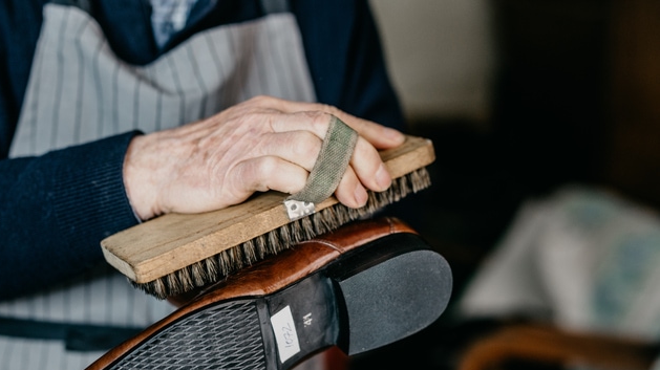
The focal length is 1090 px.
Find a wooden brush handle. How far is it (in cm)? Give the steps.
Pixel: (224, 224)
Opposite edges: (110, 262), (431, 152)
Size in pixels = √((431 - 110)² + (262 - 152)²) = 339 px
Real size ≈ 21.5 cm
Distance from the camera = focal length × real size / size in pixels = 1090 × 21.5 / 339 = 69.1 cm
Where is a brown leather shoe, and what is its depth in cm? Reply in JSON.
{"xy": [243, 344], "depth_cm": 67.6}
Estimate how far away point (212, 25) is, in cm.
87.3
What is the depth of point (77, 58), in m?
0.83
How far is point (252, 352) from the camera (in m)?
0.68
